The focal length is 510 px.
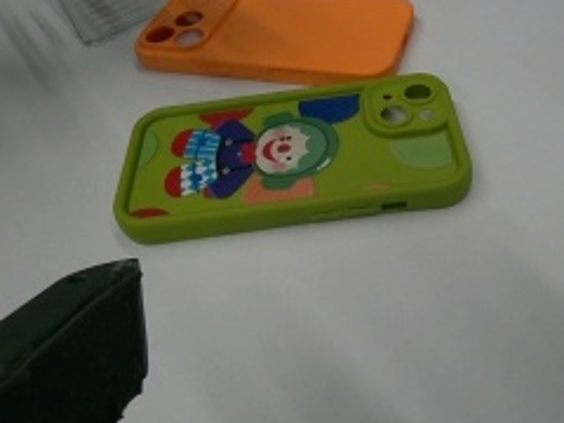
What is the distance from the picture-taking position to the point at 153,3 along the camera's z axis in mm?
357

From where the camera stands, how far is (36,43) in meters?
0.356

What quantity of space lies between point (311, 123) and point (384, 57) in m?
0.058

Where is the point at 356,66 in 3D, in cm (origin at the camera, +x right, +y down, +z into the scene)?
(3.8, -7.2, 25.7)

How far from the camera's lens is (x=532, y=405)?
0.150 m

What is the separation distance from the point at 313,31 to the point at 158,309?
170 millimetres

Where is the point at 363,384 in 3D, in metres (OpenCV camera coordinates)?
(0.028, 0.058, 0.167)

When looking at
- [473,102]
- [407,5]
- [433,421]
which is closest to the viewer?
[433,421]

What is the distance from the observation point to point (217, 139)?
0.240m

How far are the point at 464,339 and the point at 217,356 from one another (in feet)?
0.289

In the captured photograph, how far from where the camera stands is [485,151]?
8.61 inches

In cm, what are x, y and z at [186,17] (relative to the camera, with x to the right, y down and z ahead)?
(-5.5, -11.6, 32.0)

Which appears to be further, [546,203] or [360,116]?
[360,116]

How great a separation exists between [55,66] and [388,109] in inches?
8.48

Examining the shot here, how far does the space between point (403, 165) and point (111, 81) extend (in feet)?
0.615

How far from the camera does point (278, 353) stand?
0.181 m

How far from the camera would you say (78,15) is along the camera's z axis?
36.4 cm

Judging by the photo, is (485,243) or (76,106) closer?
(485,243)

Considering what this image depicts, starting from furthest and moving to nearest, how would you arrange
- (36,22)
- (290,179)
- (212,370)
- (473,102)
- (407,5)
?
(36,22) → (407,5) → (473,102) → (290,179) → (212,370)

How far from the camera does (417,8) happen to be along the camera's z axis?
298mm

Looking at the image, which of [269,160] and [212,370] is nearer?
[212,370]

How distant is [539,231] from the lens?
18.8 cm

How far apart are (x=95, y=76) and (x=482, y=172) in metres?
0.230
